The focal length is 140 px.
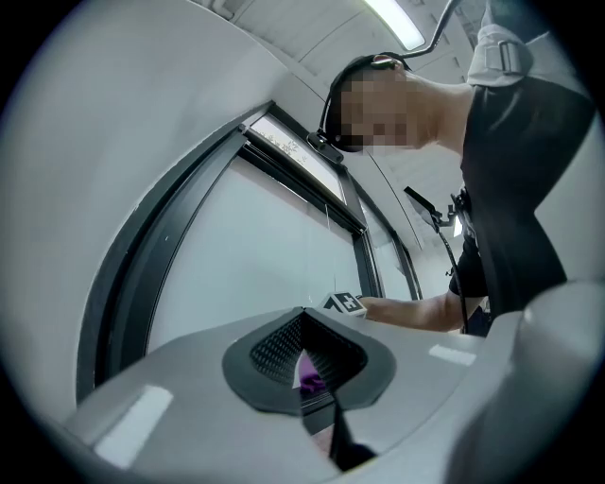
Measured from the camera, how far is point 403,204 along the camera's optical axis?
175.6 cm

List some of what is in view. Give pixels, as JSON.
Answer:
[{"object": "smooth pale glass", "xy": [256, 256]}, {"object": "cloth", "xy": [311, 381]}]

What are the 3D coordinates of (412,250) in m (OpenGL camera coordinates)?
(2.296, -0.201, -2.552)

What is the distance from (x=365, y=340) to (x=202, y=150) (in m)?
0.448

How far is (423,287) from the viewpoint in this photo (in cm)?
215.1

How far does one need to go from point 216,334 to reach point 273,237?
15.99 inches

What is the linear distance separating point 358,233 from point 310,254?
47.4 centimetres

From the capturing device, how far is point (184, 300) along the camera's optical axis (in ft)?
0.728

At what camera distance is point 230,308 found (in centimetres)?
28.2

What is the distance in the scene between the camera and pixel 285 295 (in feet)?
1.320

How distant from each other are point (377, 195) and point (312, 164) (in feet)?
3.472

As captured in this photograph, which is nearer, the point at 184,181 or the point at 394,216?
the point at 184,181

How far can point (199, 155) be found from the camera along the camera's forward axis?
0.267 meters

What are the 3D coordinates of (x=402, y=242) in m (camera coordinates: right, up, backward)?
(1.949, -0.040, -2.470)

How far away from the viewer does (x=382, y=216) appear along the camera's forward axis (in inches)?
75.92

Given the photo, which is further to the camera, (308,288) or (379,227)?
(379,227)

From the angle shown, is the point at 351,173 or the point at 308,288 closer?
the point at 308,288

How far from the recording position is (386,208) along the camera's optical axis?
182.6cm
